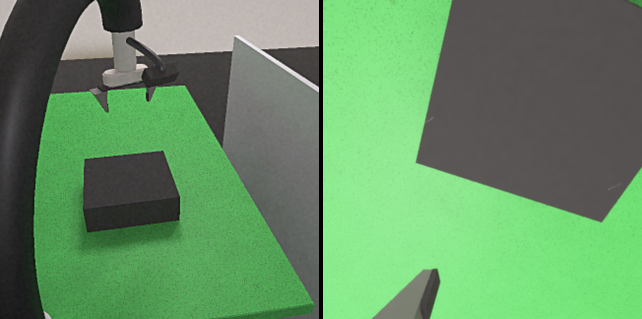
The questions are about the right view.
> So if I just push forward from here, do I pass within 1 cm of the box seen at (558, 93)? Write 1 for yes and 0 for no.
0
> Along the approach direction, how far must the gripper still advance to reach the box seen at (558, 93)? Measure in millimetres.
Approximately 177 mm.
